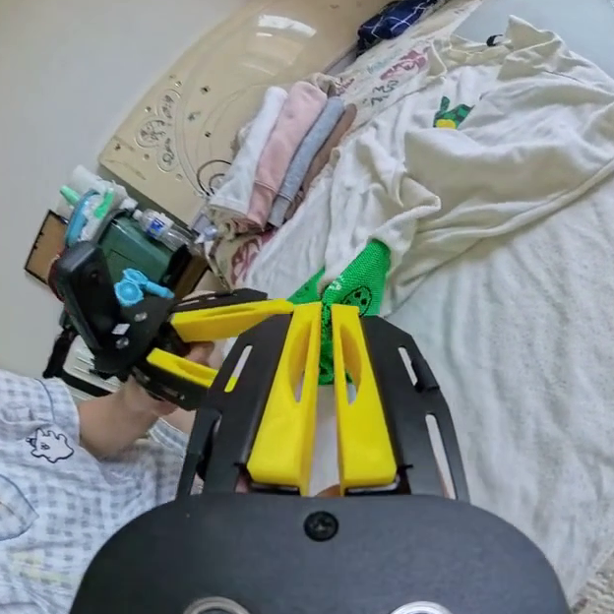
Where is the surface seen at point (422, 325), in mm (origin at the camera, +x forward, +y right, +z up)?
(342, 151, -23)

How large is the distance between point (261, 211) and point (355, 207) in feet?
1.417

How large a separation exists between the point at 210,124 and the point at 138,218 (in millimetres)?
855

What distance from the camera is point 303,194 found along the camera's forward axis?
0.930 m

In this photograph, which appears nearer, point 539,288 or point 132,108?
point 539,288

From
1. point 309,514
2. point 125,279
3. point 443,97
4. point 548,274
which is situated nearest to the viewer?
point 309,514

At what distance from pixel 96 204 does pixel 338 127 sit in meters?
1.442

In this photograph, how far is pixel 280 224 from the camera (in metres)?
0.934

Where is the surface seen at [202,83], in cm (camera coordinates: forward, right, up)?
(157.5, -78.7, 163.7)

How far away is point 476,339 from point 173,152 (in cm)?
214.7

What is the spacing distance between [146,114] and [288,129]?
1509mm

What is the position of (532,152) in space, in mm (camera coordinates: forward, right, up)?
(252, 289, 205)

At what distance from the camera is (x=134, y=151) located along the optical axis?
1.603 m

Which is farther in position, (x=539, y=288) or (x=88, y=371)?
(x=88, y=371)

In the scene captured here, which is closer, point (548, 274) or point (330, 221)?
point (548, 274)

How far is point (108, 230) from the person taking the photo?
54.32 inches

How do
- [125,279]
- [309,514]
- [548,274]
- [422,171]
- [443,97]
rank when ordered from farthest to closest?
1. [125,279]
2. [443,97]
3. [422,171]
4. [548,274]
5. [309,514]

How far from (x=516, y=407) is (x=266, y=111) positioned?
1108mm

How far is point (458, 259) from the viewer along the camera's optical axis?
0.341 meters

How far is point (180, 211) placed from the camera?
6.040 ft

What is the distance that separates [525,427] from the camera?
19.9 cm

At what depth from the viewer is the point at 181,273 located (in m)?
1.438

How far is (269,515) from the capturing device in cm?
4.7
